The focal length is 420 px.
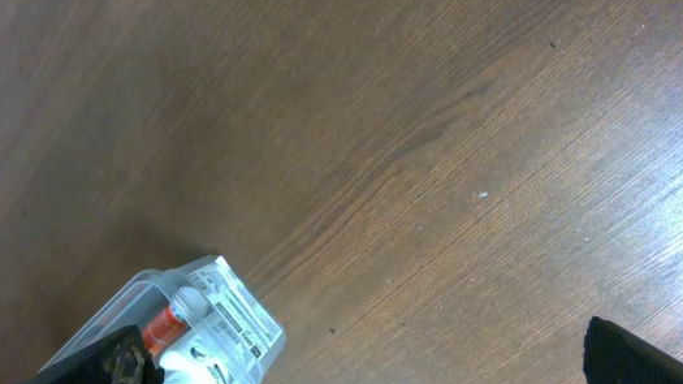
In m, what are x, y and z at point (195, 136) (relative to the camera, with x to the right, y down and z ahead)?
(-0.137, -0.053, 0.400)

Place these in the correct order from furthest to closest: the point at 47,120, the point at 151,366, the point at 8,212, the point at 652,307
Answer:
the point at 8,212
the point at 47,120
the point at 652,307
the point at 151,366

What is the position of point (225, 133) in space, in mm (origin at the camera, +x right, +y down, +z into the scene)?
(-107, -54, 392)

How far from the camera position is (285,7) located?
14.25 inches

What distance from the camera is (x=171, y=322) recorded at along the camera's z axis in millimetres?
325

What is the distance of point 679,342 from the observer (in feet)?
1.056

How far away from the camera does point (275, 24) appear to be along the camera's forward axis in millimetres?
366

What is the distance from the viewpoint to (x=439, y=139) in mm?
346

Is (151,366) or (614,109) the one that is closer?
(151,366)

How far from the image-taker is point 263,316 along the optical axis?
0.391 meters

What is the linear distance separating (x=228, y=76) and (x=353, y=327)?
25.6 cm

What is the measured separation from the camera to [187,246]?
0.419 meters

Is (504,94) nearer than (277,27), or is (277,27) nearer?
(504,94)

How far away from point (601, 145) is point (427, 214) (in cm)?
14.3

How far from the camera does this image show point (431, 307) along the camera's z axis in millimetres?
367

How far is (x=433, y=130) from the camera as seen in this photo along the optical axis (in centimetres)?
34.5

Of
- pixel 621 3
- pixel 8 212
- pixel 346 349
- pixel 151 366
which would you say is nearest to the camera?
pixel 151 366

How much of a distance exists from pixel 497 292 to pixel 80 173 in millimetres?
425

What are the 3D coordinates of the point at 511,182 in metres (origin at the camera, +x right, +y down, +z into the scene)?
(0.137, -0.007, 0.336)

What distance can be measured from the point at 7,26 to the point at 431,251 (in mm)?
480

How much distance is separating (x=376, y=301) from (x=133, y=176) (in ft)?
0.882

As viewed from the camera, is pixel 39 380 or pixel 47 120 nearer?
pixel 39 380

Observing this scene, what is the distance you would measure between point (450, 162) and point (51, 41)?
40.9cm
